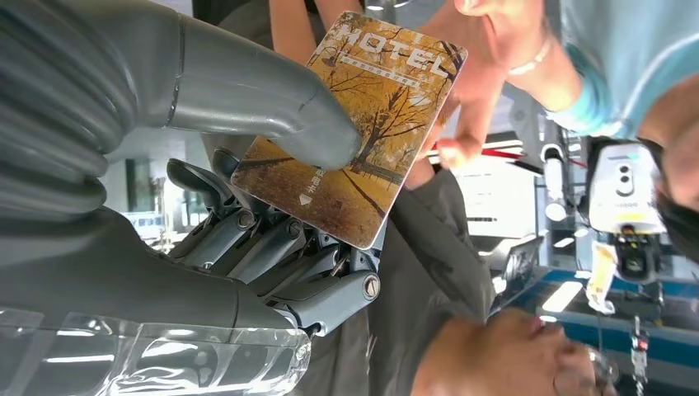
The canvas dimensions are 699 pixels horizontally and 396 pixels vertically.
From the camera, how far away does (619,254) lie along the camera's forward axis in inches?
54.62

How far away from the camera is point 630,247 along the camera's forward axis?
135.2 centimetres

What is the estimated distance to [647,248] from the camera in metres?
1.319

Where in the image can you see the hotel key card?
(363, 124)

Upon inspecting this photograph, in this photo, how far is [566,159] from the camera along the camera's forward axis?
1502 mm

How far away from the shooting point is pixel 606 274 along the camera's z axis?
1357 mm
